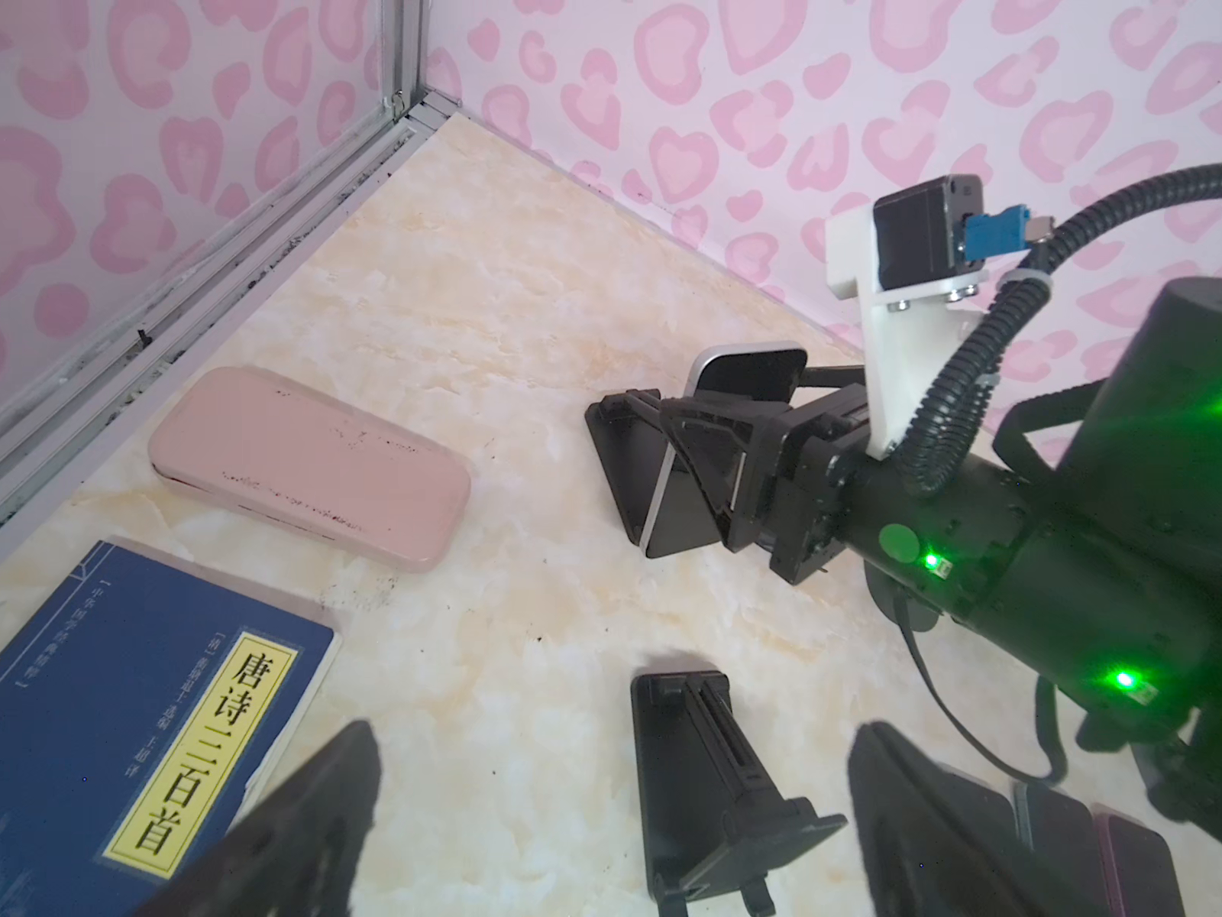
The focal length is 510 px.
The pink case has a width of 3.0 inches.
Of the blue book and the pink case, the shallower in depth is the blue book.
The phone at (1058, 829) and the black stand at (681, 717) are 13.1 inches apart.
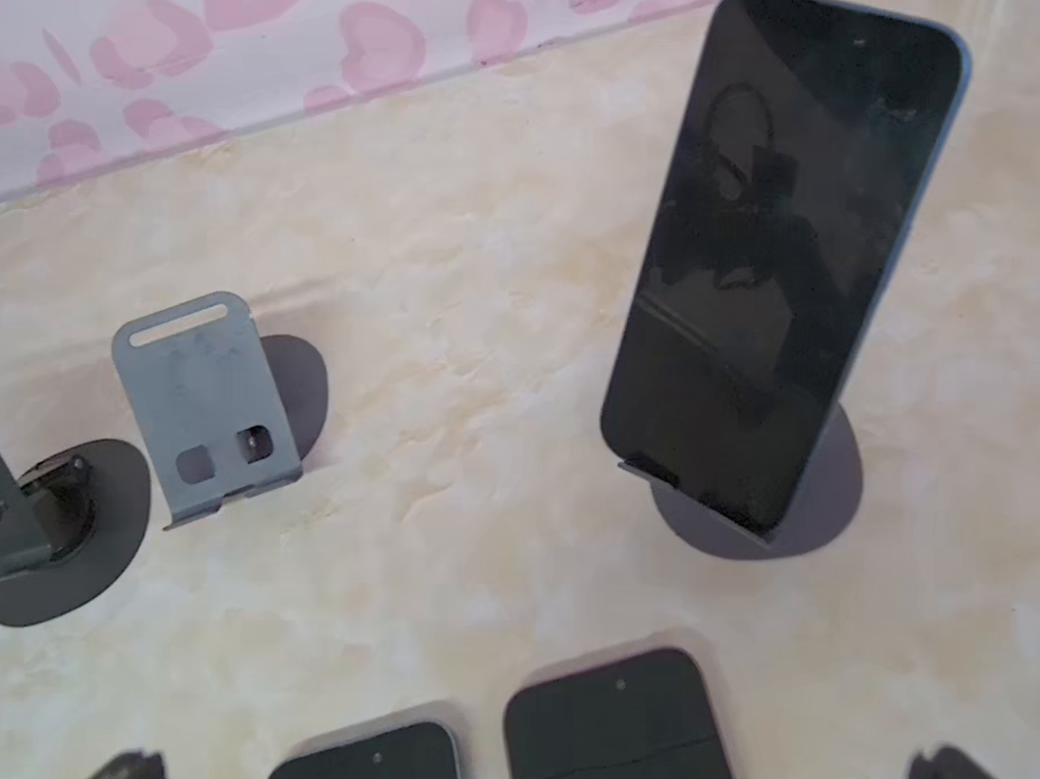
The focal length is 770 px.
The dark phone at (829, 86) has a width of 2.7 inches.
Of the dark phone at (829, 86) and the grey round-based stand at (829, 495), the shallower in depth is the dark phone.
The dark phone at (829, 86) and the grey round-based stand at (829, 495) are 5.9 inches apart.
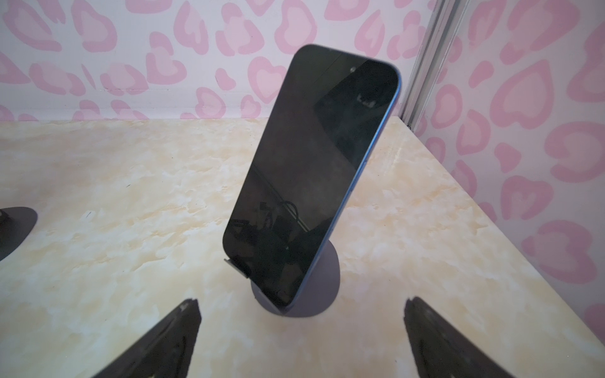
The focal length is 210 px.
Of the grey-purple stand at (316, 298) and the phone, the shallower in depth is the phone.
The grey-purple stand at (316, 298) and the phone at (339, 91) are 6.0 inches apart.
